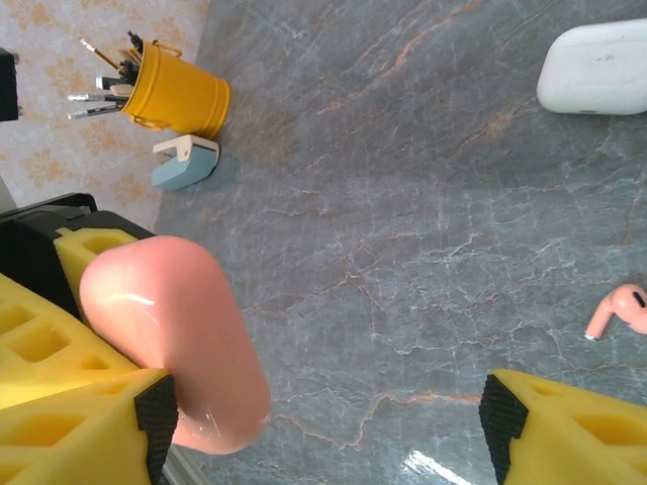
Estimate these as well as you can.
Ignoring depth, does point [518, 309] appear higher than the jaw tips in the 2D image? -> yes
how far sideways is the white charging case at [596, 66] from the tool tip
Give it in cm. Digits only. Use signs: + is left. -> -13.3
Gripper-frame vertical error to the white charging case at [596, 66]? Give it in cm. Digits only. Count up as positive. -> 6.5
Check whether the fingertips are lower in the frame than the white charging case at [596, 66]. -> yes
